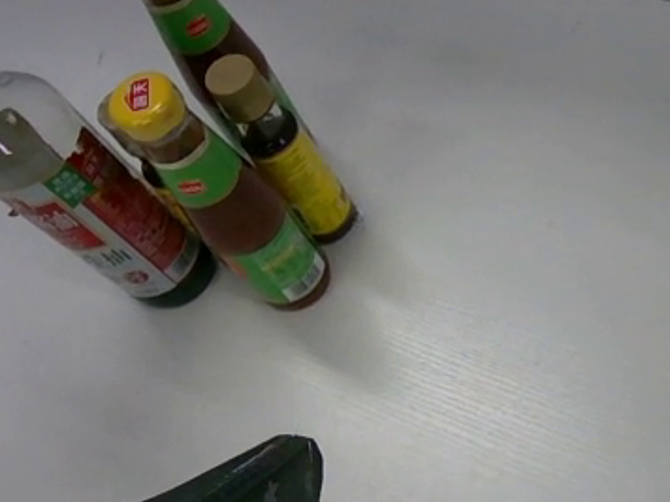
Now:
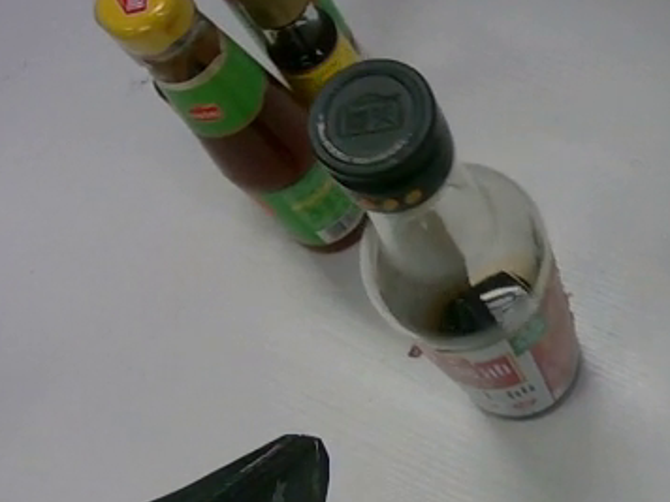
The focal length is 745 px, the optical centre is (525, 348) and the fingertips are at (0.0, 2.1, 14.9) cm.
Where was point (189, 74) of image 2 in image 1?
[179, 156]
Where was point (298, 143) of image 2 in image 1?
[269, 208]
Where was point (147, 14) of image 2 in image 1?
[149, 110]
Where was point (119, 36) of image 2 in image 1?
[123, 130]
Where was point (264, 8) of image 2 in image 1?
[238, 106]
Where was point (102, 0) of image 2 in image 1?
[112, 102]
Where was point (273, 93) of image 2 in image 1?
[246, 172]
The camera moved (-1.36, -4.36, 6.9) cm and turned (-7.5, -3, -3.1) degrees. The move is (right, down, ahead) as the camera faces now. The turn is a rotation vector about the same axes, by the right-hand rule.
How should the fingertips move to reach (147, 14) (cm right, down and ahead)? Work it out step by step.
In image 1: (149, 110)
Lens distortion: small
With the camera's turn undone = (149, 110) rotated by (7.5, 3, 3.1) degrees = (194, -15)
Disparity in x = 194 - 147 = 47 px
Pixels from centre = 194 - 525 = -331 px
Depth = (focal length * move right - pixels from centre * move ahead) / disparity = (745 * (-1.36) - (-331) * 6.9) / 47 = (-1013.2 - (-2283.9)) / 47 = 1270.7 / 47 = 27.0 cm
Right of the camera ≈ -13.9 cm
Down from the camera ≈ -12.3 cm
Offset = (right, down, depth) - fingertips = (-13.9, -12.3, 27.0) - (0.0, 2.1, 14.9) = (-13.9, -14.4, 12.1) cm
If I closed now, would that point be between the fingertips? no
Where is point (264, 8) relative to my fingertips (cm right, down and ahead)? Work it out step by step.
In image 1: (238, 106)
Lens distortion: small, but the point shifts too little to triangulate reliably
Estimated depth ≈ 31.8 cm
Right of the camera ≈ -11.3 cm
Down from the camera ≈ -14.7 cm
Offset = (right, down, depth) - fingertips = (-11.3, -14.7, 31.8) - (0.0, 2.1, 14.9) = (-11.3, -16.8, 16.9) cm
If I closed now, would that point be between the fingertips? no
